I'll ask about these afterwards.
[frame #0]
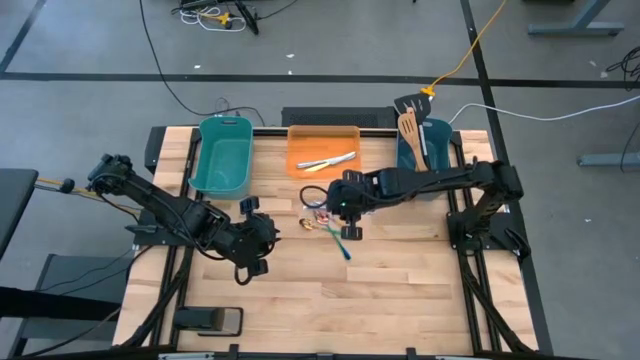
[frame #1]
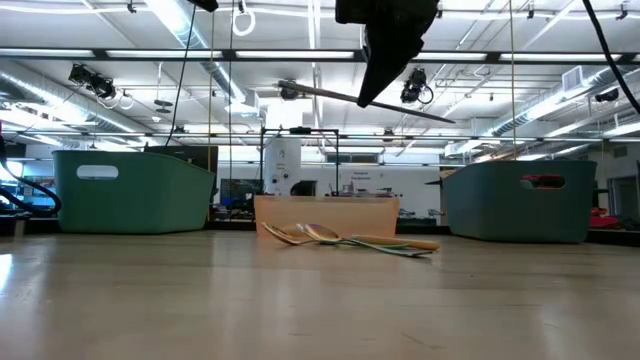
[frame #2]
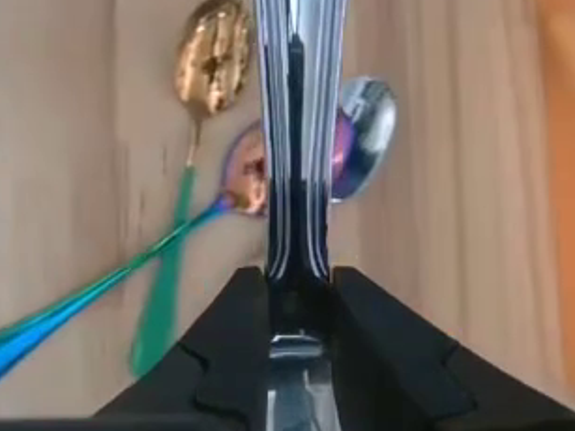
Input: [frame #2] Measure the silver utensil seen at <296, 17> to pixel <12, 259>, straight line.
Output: 20.3 cm
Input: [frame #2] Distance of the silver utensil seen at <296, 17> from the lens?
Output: 9.8 cm
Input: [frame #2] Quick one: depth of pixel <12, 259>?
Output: 25.4 cm
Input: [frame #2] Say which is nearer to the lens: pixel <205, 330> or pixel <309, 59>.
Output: pixel <205, 330>
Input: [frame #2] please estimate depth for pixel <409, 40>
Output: 30.1 cm
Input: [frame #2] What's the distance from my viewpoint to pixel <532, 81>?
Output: 31.6 cm
